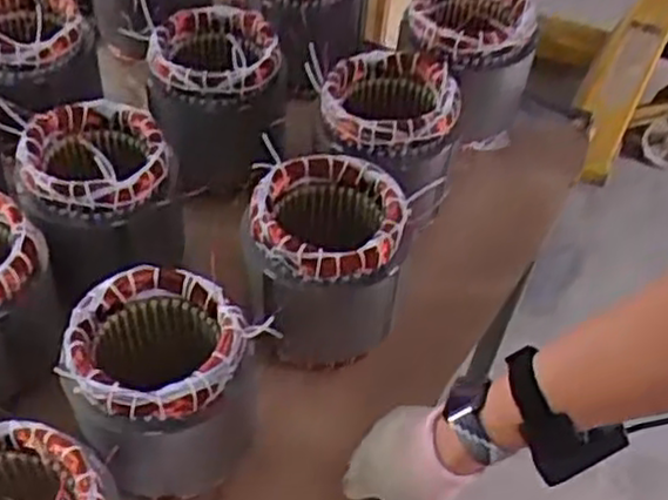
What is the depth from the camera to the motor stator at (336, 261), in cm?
81.7
